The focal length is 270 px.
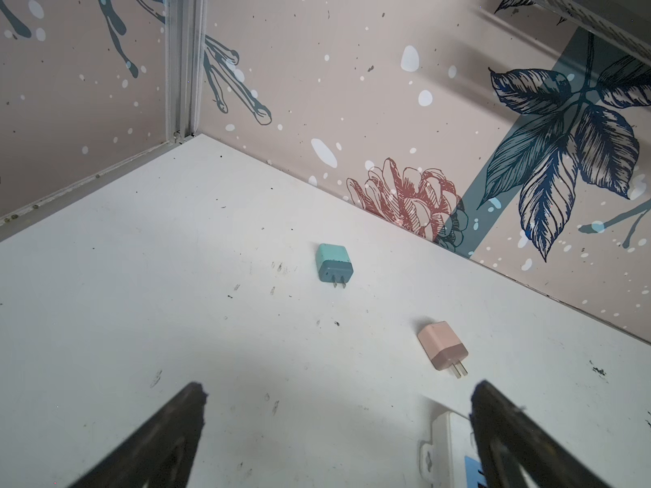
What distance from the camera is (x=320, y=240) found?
1.373 ft

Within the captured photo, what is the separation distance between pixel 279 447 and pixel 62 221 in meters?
0.303

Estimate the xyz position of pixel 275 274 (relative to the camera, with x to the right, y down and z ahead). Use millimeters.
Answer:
(-61, 35, 346)

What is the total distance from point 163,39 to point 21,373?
17.91 inches

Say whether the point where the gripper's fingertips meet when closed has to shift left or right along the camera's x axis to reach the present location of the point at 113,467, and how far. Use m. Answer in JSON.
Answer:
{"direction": "left", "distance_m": 0.050}

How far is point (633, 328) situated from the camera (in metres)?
0.593

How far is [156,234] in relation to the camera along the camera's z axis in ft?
1.066

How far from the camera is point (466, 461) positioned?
0.235 metres

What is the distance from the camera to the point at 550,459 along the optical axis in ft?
0.201

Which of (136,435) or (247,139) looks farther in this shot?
(247,139)

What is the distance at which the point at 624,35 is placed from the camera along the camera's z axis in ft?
0.828

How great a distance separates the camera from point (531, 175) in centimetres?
47.9

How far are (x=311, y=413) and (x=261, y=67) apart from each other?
1.618 ft

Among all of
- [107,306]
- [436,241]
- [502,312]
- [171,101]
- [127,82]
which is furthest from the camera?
[436,241]

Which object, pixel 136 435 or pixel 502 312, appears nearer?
pixel 136 435

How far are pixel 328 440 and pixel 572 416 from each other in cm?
34.5

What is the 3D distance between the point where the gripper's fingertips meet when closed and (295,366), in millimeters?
193

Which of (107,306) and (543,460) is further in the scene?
(107,306)

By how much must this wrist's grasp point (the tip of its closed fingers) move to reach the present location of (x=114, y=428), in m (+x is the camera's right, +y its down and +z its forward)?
(-0.150, 0.072, 0.106)

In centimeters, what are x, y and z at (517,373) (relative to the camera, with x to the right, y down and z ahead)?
(26.5, 16.6, 37.0)

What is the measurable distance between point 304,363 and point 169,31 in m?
0.506

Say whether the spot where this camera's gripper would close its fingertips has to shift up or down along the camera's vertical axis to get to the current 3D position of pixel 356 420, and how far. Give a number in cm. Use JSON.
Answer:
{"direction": "down", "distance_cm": 10.5}

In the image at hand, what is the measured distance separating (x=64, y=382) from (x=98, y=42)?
37.0cm

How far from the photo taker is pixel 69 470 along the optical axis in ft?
0.594

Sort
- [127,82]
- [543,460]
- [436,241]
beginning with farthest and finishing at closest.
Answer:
[436,241], [127,82], [543,460]

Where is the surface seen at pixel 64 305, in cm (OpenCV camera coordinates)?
(-22.1, 4.8, 24.3)

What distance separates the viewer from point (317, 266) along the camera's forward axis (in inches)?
14.58
